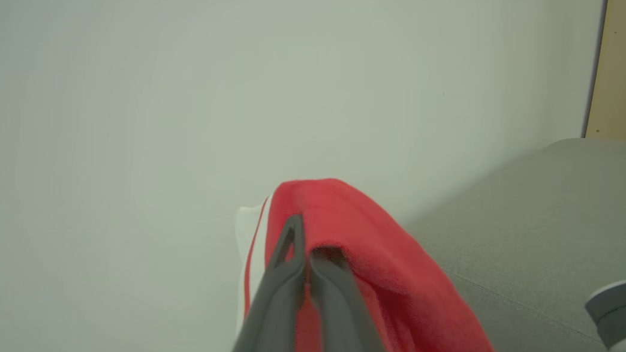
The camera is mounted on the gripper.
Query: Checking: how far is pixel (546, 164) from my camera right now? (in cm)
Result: 85.2
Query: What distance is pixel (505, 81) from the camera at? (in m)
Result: 0.982
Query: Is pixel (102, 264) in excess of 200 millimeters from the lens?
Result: Yes
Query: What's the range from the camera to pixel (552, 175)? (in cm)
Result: 76.7
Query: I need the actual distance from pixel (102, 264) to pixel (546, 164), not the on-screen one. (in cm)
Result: 109.5
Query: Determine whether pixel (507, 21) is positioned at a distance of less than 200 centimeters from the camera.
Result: Yes
